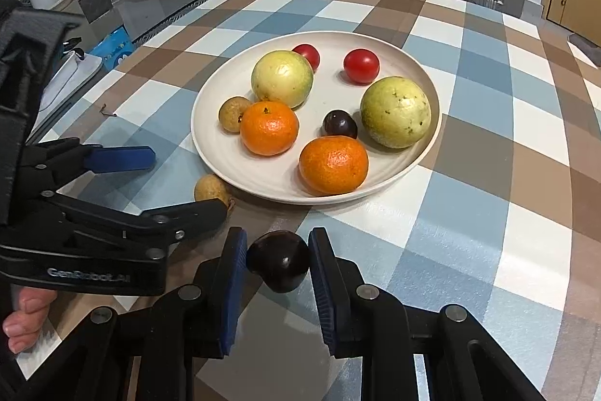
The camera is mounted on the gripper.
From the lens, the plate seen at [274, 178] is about 20.6 cm away.
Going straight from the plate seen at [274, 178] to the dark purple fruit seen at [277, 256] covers 9.4 cm.
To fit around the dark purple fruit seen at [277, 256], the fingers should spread 2.6 cm.
